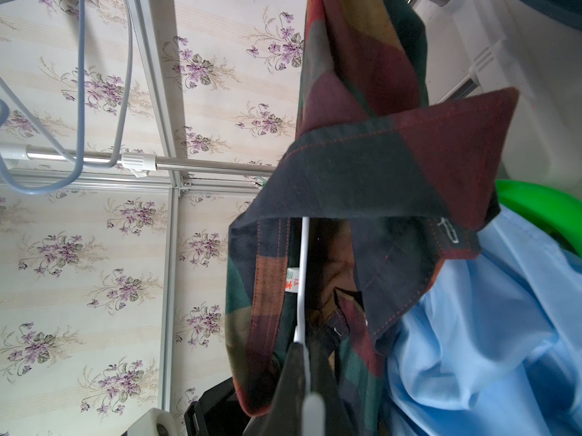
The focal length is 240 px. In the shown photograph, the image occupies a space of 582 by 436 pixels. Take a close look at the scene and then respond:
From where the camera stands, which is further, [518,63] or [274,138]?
[274,138]

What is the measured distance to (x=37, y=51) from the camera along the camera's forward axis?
0.496 meters

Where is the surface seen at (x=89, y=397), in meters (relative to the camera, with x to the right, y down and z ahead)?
(-0.508, 0.426, 0.660)

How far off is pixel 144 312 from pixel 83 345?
146 millimetres

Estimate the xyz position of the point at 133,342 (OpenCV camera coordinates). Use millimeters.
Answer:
(-440, 326, 723)

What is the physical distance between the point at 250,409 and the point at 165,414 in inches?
5.27

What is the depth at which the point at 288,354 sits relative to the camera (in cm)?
8.6

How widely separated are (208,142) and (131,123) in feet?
0.625

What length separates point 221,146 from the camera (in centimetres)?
76.2

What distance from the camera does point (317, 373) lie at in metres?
0.076

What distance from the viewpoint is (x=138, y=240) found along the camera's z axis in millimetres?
812

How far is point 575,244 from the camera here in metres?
0.120

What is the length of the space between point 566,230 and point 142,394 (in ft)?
2.960

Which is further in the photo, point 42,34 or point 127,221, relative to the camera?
point 127,221

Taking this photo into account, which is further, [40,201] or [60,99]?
[40,201]

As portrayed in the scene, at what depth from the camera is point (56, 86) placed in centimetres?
56.0

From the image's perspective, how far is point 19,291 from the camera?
2.270ft

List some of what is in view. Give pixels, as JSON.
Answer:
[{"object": "hanger", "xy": [305, 246]}]
